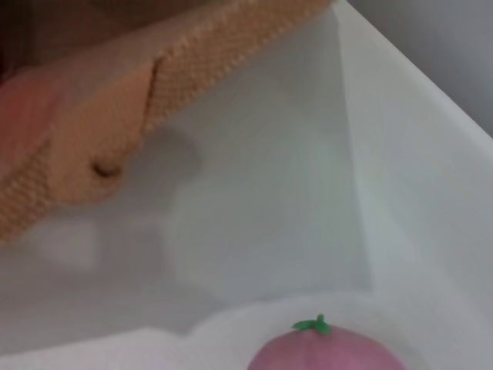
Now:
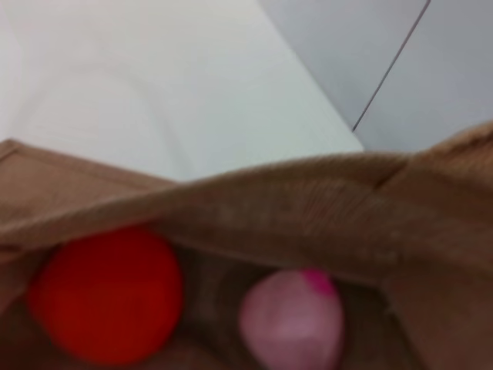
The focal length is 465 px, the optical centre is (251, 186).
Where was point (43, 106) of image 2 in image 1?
out of view
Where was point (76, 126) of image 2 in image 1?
out of view
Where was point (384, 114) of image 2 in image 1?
out of view
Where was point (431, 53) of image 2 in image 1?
out of view
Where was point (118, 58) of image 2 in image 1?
out of view
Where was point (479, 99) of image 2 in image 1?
out of view
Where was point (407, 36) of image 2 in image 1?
out of view
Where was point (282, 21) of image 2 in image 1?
out of view
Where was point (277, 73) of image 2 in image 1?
out of view
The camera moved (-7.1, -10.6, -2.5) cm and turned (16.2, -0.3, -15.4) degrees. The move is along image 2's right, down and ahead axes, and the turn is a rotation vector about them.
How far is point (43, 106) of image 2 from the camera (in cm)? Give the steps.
Match in image 1: out of view, so can't triangulate
Depth by eye ≈ 42.9 cm
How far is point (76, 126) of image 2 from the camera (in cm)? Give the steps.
Match in image 1: out of view, so can't triangulate
Depth by eye ≈ 42.4 cm
